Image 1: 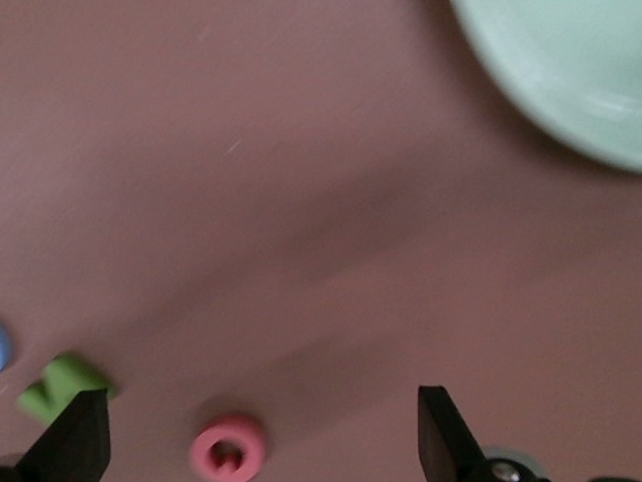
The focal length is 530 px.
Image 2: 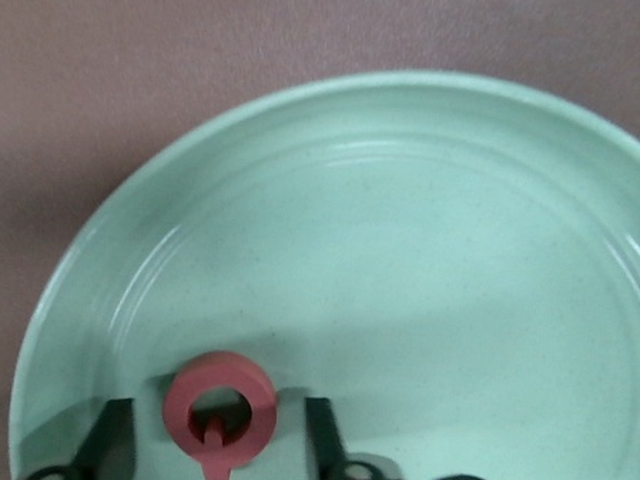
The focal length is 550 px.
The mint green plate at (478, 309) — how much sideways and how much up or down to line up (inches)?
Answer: 2.9 inches to the right / 1.4 inches up
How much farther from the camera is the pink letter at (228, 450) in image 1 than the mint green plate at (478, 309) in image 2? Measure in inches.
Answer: 3.5 inches
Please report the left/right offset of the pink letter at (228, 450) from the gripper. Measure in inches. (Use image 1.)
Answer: 0.8 inches to the left
